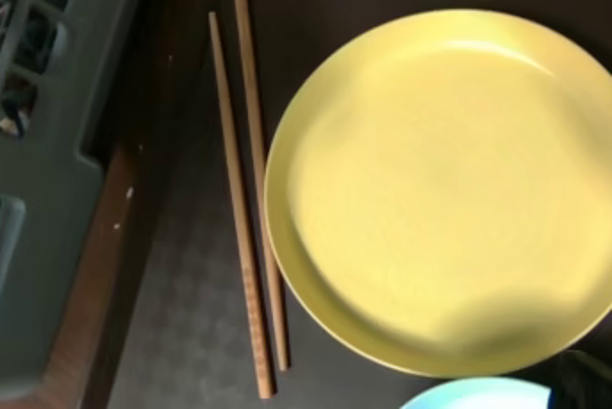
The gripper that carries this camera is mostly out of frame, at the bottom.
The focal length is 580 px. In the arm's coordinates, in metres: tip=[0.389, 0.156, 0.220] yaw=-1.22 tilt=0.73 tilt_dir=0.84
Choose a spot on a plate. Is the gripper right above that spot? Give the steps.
Plate: at (463, 170)
Going straight down, the gripper lands at: (426, 338)
Gap right in the image ~ 0.023 m
Gap up in the image ~ 0.086 m
Image right, in the arm's axes = (cos(yaw), sin(yaw)) = (cos(-1.22), sin(-1.22)) = (0.344, -0.939)
Image up, in the arm's axes = (-sin(yaw), cos(yaw)) = (0.939, 0.344)
Move = gap right * image right + gap up * image up = 0.023 * (0.344, -0.939) + 0.086 * (0.939, 0.344) = (0.089, 0.008) m
Target = tip + move = (0.389, 0.156) + (0.089, 0.008) = (0.478, 0.164) m
Distance to move = sqrt(0.089**2 + 0.008**2) = 0.089 m
Lined up (within 0.02 m)? 0.089 >= 0.02, so no
